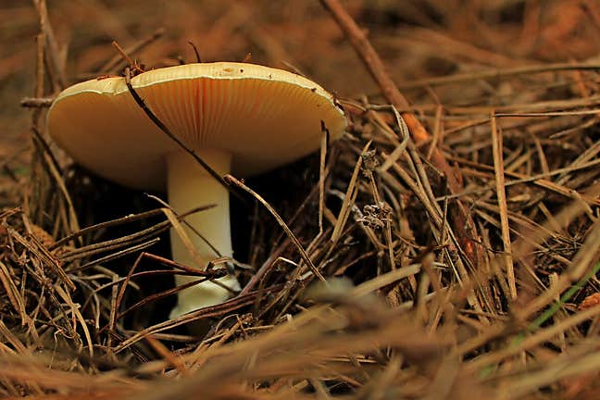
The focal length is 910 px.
To fit around the white mushroom stem at pixel 204,225, the fingers should spread 1.7 cm.
